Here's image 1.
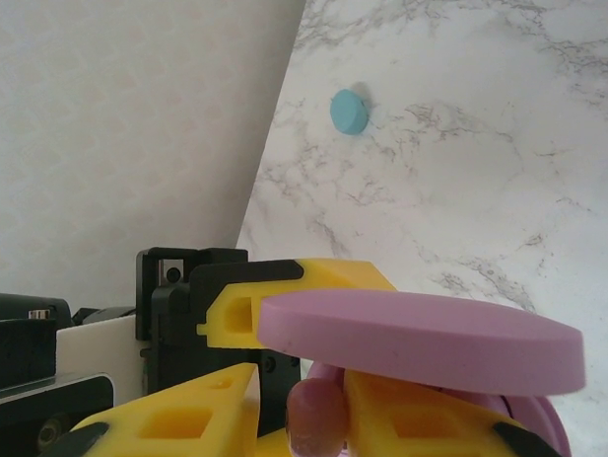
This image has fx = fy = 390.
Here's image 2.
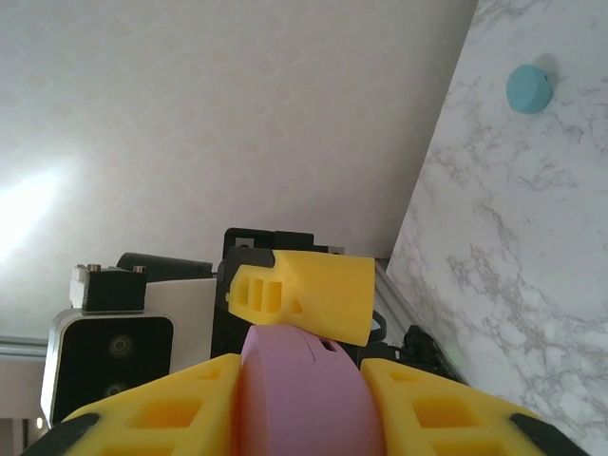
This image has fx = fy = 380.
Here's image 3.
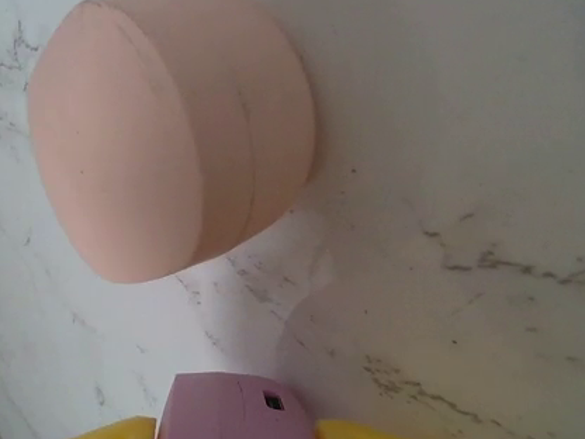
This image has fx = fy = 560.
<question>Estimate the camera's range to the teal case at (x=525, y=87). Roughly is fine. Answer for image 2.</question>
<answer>Estimated at 427 mm.</answer>
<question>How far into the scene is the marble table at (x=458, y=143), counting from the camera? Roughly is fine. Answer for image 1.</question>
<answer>Around 383 mm.</answer>
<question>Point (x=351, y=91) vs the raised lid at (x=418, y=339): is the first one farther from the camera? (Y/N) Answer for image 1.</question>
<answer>Y</answer>
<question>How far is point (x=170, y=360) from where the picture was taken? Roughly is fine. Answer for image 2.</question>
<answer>The depth is 163 mm.</answer>
